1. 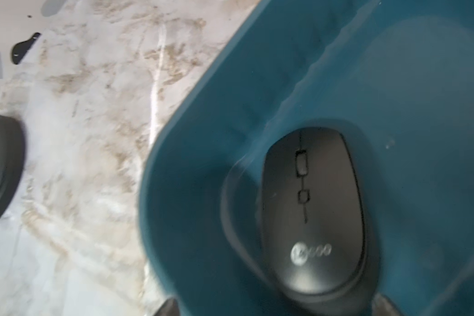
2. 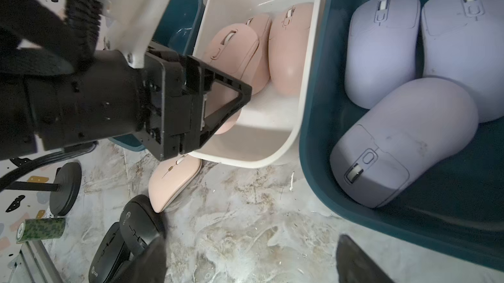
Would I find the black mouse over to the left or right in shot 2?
left
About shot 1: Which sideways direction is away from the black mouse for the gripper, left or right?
left
